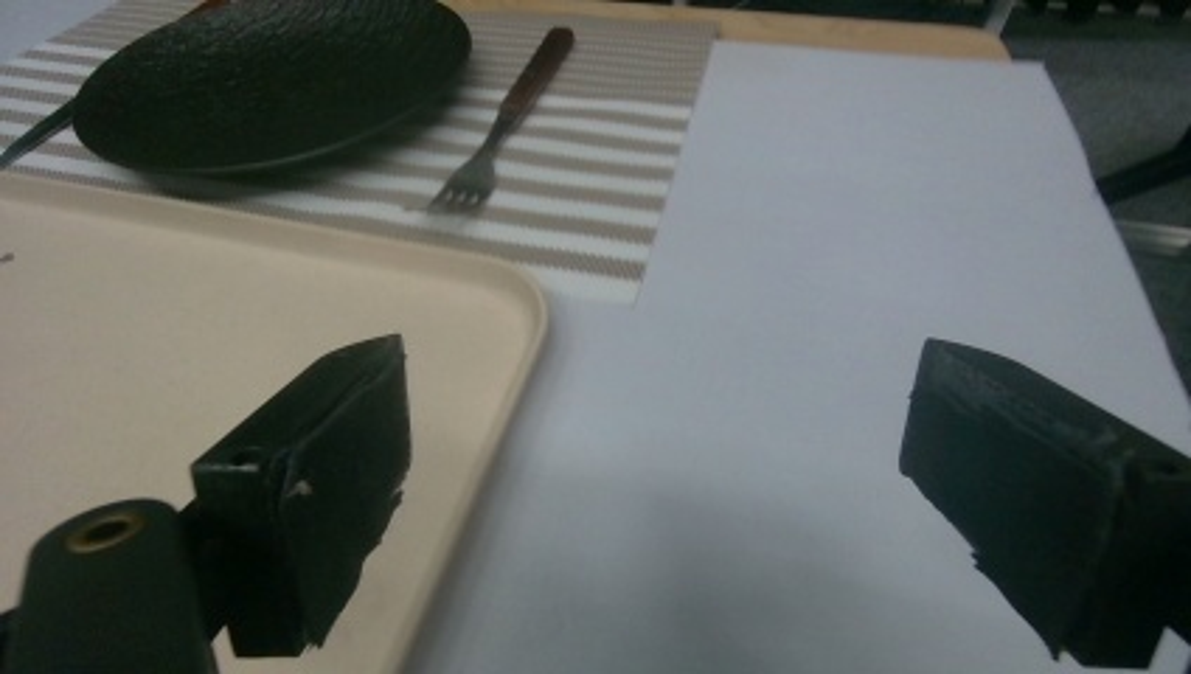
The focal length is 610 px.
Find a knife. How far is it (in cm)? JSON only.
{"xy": [54, 122], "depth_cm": 34.2}
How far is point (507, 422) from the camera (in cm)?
19.5
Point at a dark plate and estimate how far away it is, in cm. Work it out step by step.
Position in the image: (265, 80)
Edges: (85, 87), (450, 87)
Apparent size = 450 - 85 = 365 px
True size ≈ 20.1 cm
Distance from the camera = focal length · true size / apparent size = 610 · 20.1 / 365 = 33.6 cm
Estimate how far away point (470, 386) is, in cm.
21.3
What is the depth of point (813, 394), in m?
0.21
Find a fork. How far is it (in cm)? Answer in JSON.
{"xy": [470, 186], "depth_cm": 28.8}
